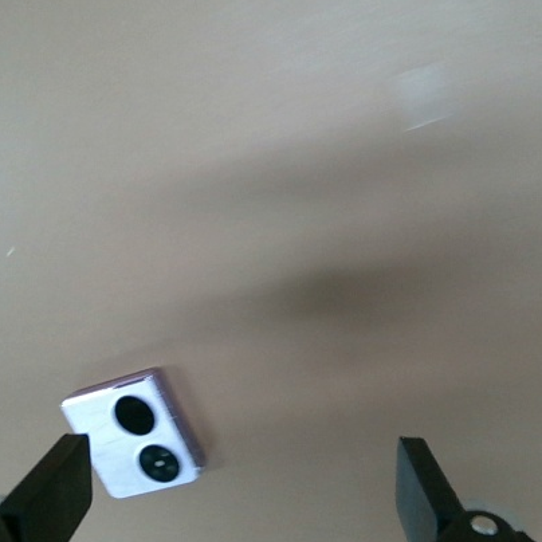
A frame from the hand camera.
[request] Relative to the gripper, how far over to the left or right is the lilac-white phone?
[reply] Left 8.8 cm.
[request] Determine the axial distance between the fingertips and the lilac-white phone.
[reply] About 18.4 cm.
